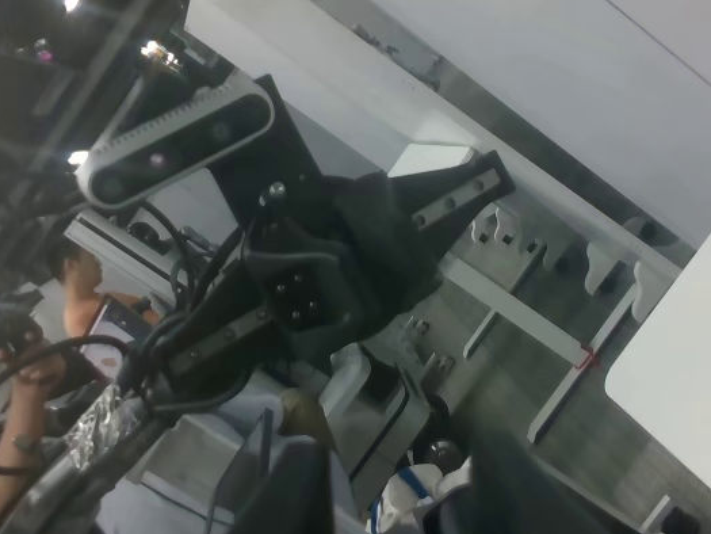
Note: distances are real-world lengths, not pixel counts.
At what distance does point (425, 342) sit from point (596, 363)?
181.2cm

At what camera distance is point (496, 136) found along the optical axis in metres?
2.650

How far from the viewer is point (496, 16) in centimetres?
203.7

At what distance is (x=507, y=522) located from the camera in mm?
97

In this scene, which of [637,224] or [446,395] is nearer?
[637,224]

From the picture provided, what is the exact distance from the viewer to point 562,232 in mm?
3542

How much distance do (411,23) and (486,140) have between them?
0.433 m

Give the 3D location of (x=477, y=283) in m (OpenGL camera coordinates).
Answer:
(0.427, -0.059, -2.876)

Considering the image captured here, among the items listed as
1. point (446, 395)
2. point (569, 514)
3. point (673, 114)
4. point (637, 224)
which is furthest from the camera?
point (446, 395)

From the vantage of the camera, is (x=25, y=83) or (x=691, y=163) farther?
(x=25, y=83)

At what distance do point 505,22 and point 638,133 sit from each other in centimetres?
47.5

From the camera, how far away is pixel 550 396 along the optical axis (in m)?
3.037

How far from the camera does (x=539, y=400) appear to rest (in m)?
3.119

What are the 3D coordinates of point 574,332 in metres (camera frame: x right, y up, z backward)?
(0.836, -0.250, -3.141)

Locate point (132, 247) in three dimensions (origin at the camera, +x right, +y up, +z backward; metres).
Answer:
(-0.760, 0.067, -2.824)

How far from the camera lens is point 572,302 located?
3328mm

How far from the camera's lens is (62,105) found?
503.7 centimetres

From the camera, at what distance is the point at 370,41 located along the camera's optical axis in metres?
2.473

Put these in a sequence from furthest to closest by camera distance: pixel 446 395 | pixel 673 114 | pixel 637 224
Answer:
pixel 446 395 → pixel 637 224 → pixel 673 114

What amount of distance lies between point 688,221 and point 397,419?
4.733 ft

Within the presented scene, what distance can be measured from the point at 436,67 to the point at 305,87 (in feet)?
4.100

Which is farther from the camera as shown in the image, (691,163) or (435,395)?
(435,395)

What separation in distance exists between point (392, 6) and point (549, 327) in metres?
1.290
